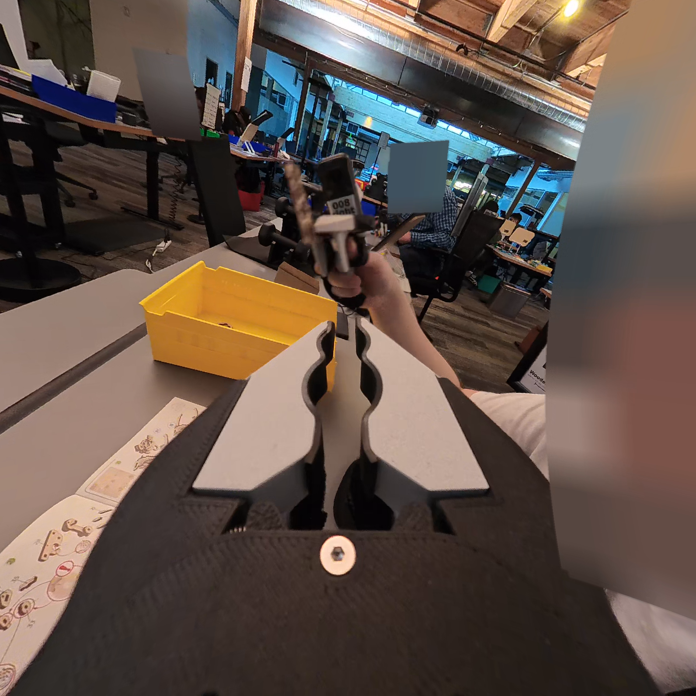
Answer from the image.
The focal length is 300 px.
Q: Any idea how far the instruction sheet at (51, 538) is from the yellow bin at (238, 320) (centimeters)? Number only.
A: 44.9
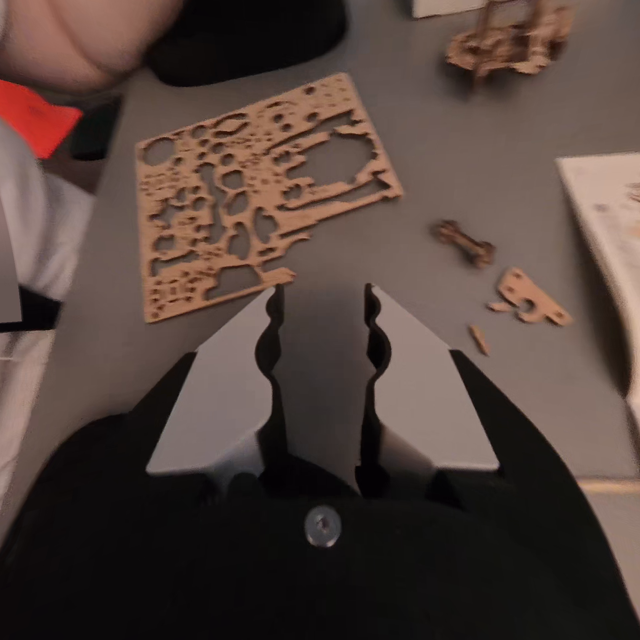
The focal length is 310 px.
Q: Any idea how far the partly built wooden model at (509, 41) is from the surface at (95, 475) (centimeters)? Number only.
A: 32.3
